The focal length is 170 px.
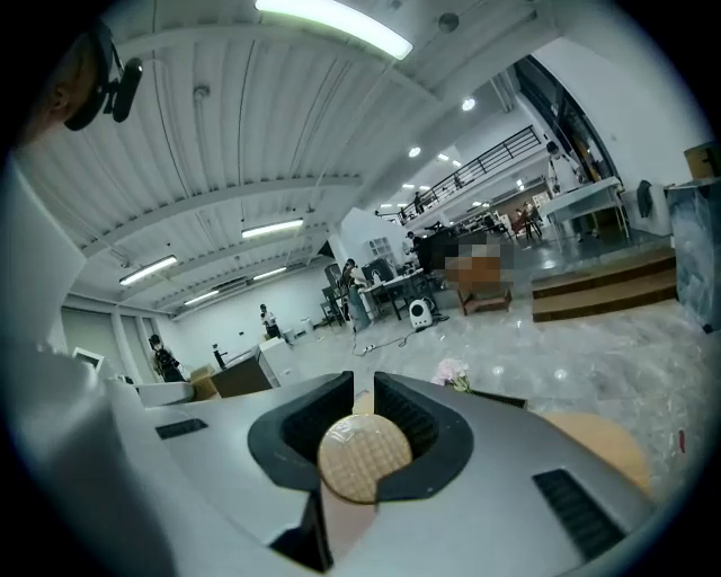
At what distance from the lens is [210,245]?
2.767 m

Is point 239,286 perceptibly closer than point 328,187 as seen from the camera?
No

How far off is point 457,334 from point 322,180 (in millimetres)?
3097

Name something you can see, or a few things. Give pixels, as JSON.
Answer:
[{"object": "small container", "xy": [364, 458]}]

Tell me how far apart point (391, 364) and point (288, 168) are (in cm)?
298.7

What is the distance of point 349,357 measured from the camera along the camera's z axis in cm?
249.2

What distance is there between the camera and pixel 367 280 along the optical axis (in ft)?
14.384

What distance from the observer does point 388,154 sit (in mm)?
2385

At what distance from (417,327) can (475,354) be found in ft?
3.630

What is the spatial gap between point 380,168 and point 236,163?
2.275m

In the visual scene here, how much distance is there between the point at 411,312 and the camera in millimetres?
2487

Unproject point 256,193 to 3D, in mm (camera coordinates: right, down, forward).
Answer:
(-1530, -1367, 1968)

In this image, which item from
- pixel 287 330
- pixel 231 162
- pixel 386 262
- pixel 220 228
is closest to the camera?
pixel 231 162

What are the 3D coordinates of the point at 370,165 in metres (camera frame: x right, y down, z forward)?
(0.100, -2.316, 2.729)

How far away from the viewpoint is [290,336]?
509.7 cm

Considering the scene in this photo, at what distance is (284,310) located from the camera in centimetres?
518.5

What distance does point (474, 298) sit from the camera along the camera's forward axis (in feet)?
7.337

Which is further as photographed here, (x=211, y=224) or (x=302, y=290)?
(x=302, y=290)
